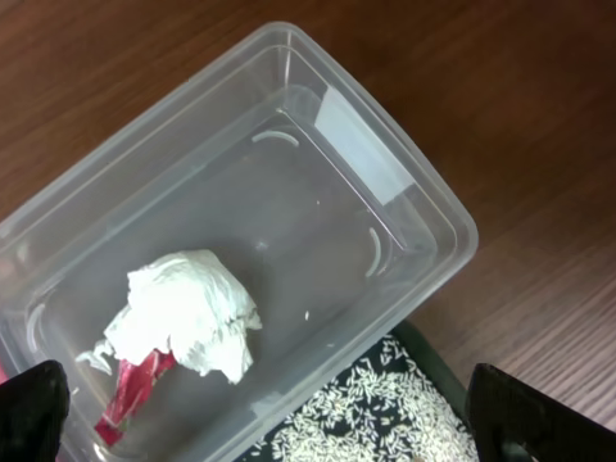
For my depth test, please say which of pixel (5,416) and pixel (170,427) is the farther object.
pixel (170,427)
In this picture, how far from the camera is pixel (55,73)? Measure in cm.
34.9
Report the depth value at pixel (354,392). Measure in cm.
32.2
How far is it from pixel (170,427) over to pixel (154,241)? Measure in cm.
14.5
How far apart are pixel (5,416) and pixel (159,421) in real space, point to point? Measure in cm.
27.3
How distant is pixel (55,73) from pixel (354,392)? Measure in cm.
37.1
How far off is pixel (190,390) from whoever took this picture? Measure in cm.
31.3
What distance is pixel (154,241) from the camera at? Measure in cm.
32.9
